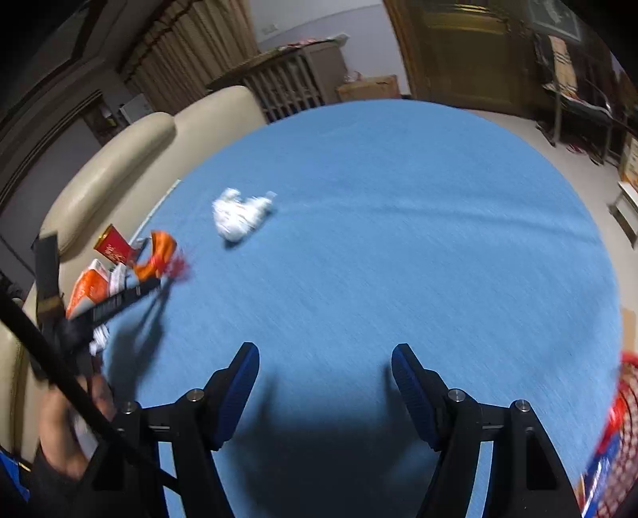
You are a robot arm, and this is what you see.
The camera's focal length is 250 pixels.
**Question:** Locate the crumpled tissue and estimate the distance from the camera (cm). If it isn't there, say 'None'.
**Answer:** (239, 217), 25.7 cm

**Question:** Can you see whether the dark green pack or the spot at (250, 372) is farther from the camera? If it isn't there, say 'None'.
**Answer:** None

